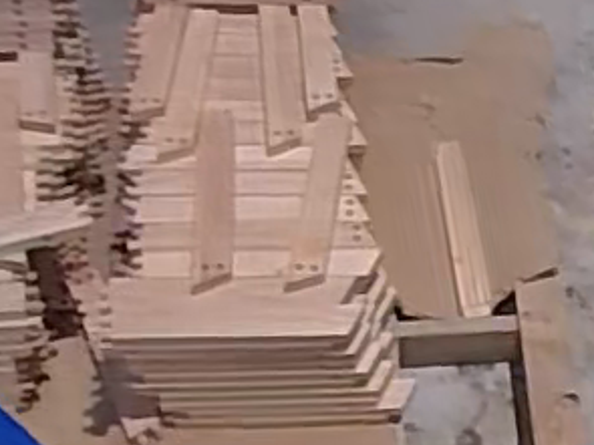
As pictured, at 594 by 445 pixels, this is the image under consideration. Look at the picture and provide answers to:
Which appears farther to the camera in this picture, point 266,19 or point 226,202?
point 266,19

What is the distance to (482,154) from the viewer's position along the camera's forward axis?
1735 mm

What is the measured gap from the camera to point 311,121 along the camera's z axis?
151.7 cm

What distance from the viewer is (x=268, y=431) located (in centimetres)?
142.6

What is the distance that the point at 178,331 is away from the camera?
4.342 feet

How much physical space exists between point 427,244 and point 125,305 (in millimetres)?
503

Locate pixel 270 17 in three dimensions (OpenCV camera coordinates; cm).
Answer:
(-3.5, -29.4, 163.7)

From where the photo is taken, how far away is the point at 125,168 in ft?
4.914

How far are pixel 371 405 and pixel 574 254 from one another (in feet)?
1.634

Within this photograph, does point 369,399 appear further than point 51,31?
No

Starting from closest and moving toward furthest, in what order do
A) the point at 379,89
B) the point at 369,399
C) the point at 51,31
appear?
the point at 369,399 → the point at 51,31 → the point at 379,89

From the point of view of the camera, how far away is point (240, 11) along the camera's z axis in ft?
5.388

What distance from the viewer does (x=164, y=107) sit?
1.561m

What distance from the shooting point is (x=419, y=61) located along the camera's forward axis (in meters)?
1.852

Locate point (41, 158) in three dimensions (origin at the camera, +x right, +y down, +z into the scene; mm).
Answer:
(-325, -83, 1520)

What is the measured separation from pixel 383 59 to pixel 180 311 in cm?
71.3

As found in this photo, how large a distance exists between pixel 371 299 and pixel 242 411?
0.215 m

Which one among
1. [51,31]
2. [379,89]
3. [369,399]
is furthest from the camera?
[379,89]

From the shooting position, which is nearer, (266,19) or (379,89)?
(266,19)

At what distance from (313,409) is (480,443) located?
0.255m

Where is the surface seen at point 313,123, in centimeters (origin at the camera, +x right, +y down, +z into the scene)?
(2.3, -13.1, 151.3)

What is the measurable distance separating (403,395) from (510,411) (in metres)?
0.191

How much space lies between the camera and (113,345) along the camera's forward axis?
1.335 m
